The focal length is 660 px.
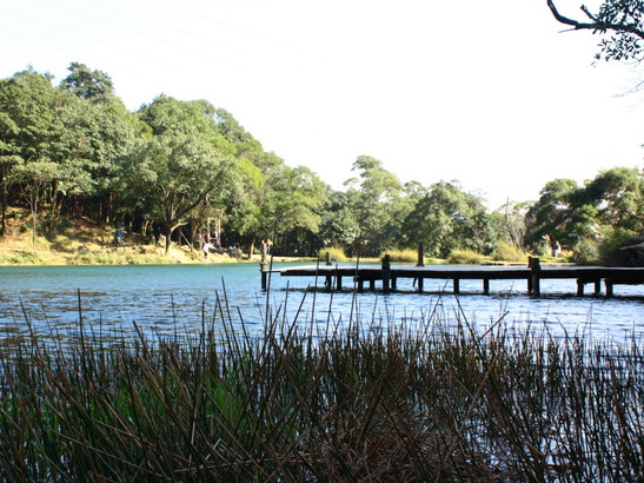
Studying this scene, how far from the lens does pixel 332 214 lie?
4301 cm

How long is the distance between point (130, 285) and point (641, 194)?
68.6 ft

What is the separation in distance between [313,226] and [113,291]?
2532 cm

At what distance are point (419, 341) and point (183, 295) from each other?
36.2ft

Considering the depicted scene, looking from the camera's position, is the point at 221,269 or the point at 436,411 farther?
the point at 221,269

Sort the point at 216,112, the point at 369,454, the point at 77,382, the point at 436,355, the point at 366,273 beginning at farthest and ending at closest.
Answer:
the point at 216,112 → the point at 366,273 → the point at 436,355 → the point at 77,382 → the point at 369,454

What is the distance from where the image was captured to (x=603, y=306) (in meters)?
12.0

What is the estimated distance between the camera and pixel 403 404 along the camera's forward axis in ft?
8.64

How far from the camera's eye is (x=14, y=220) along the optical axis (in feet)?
108

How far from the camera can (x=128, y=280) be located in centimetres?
1886

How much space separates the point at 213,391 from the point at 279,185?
3920 centimetres

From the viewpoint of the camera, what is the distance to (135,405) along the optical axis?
74.4 inches

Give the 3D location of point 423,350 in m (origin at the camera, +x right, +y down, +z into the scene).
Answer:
(0.58, 0.63, 3.83)

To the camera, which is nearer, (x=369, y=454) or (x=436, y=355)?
(x=369, y=454)

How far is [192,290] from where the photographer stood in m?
15.7

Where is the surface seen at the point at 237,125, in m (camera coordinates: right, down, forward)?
(-7.30, -9.92, 56.18)

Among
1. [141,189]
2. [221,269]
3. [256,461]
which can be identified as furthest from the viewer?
[141,189]

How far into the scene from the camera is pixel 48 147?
31711mm

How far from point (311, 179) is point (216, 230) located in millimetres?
6888

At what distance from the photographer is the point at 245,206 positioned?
3822 centimetres

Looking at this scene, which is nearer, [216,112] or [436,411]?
[436,411]

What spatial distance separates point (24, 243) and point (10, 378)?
3239 centimetres

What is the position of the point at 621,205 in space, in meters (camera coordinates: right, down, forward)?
(11.97, -1.42, 27.61)
